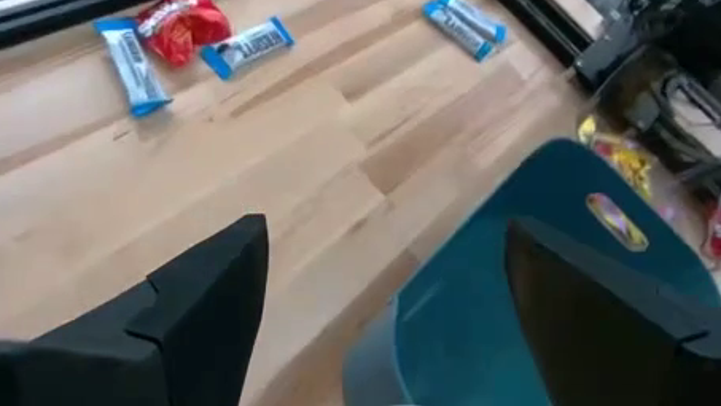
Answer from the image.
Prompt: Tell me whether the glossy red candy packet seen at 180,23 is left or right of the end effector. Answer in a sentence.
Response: For alignment with the glossy red candy packet seen at 180,23, the direction of travel is left.

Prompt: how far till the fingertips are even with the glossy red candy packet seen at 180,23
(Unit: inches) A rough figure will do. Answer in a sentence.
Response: Ignoring sideways offset, the glossy red candy packet seen at 180,23 is ahead of the fingertips along the gripper's axis by 14 inches.

